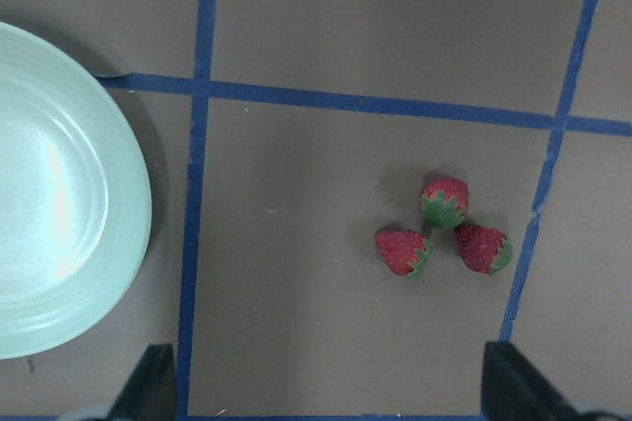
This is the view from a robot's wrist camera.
need to line the fingers up with the plate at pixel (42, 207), which way, left or right?
Pretty sure it's left.
Report the distance the plate lies ahead of the fingertips along the gripper's heading. (in inches)
6.1 inches ahead.
